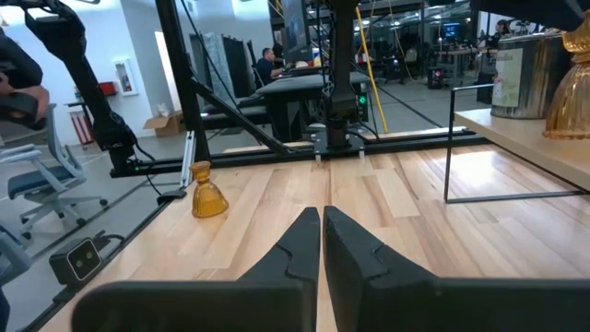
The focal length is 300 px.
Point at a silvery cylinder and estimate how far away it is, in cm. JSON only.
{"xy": [533, 55], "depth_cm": 32.8}
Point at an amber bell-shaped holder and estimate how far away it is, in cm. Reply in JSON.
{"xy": [209, 203], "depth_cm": 54.4}
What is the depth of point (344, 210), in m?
0.50
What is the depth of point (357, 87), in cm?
117.5
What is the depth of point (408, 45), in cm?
504.6
